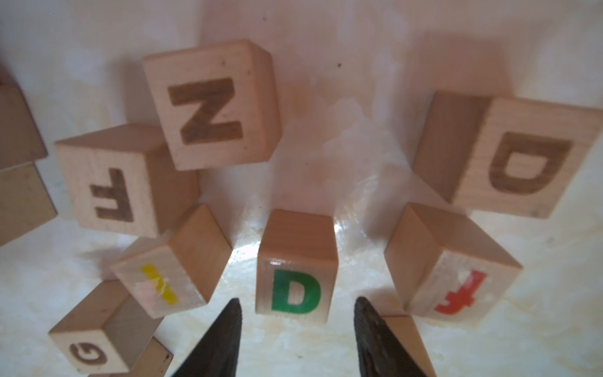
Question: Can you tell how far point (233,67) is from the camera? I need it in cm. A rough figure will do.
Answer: 6 cm.

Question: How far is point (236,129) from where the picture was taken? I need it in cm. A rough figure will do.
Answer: Looks like 6 cm.

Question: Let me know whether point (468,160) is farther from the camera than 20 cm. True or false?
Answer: false

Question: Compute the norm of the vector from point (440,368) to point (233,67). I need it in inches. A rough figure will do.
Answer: ~7 in

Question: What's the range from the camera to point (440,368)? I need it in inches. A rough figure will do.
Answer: Point (440,368) sits about 6 in away.

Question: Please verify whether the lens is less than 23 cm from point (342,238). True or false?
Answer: true

